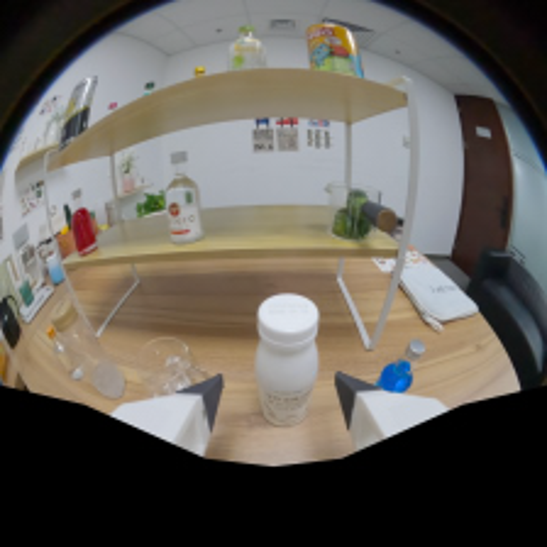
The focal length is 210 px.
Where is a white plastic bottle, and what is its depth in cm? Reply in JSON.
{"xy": [286, 360], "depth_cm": 12.2}
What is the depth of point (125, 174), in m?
1.088
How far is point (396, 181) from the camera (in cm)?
180.0
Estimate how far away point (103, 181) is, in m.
0.952
